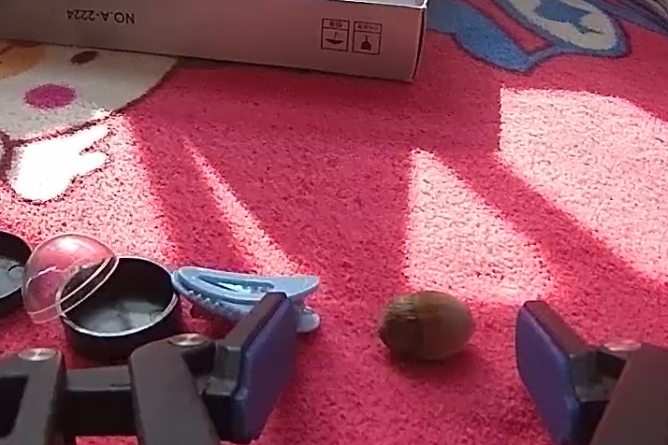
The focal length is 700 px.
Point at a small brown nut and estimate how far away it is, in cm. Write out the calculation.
Pixel: (427, 328)
Edges: (379, 327), (474, 327)
Size in the image = 474 - 379 = 95 px
Actual size ≈ 2.4 cm
Distance = focal length × actual size / size in the image = 700 × 2.4 / 95 = 17.7 cm
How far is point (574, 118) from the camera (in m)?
0.293
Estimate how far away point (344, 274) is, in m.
0.201
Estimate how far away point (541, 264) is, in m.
0.210
